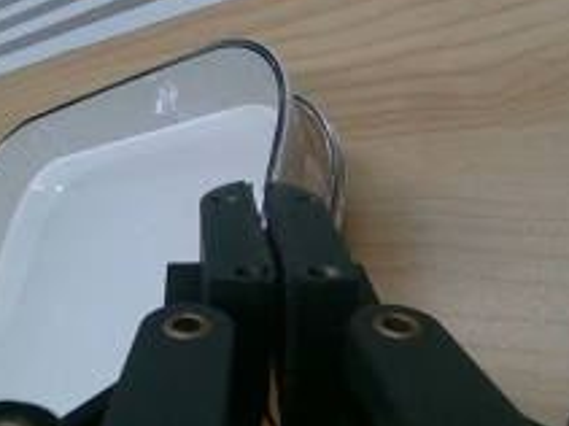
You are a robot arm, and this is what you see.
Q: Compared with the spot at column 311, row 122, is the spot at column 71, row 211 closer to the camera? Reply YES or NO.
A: NO
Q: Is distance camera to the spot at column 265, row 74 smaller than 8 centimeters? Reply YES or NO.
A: NO
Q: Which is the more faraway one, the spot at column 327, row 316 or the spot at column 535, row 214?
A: spot at column 535, row 214
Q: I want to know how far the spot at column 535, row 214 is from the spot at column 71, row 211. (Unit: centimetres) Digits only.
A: 15.3
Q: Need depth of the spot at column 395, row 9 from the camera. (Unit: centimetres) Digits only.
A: 18.8
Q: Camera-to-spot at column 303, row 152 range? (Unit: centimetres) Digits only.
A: 13.2
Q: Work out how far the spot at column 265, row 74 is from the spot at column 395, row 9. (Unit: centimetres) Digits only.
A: 5.3
